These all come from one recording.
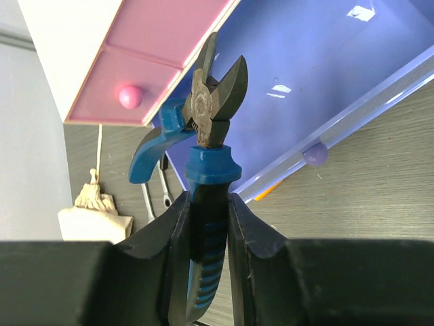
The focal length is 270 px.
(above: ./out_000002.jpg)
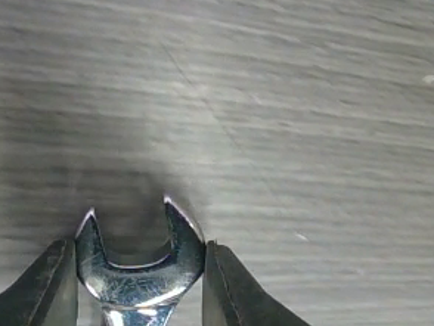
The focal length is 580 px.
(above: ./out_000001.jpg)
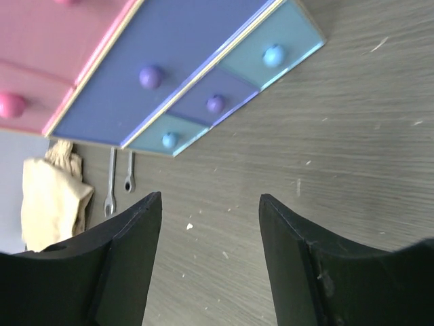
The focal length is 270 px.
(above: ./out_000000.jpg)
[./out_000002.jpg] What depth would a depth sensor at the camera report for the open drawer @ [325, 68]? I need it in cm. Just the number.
22.8
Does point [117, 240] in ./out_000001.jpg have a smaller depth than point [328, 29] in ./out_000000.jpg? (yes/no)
yes
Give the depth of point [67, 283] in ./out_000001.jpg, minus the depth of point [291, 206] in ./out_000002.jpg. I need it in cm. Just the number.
-22.5
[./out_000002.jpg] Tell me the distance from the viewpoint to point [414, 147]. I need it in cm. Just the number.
26.2
